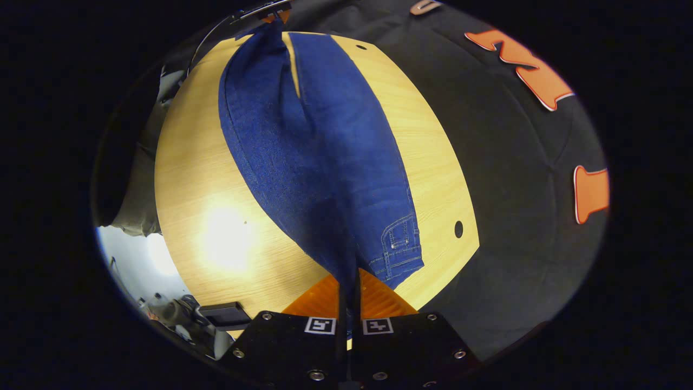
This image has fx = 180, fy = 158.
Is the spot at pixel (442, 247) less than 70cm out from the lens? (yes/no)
yes
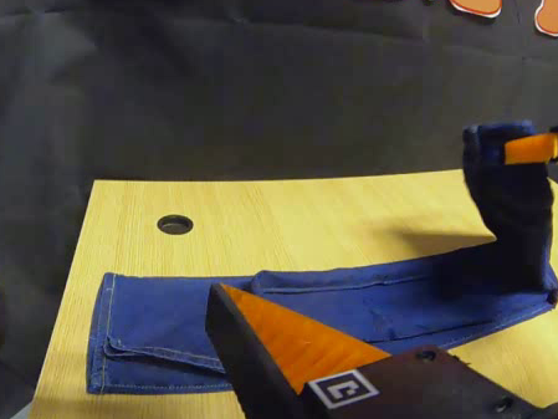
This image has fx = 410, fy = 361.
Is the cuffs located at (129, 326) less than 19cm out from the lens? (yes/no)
no
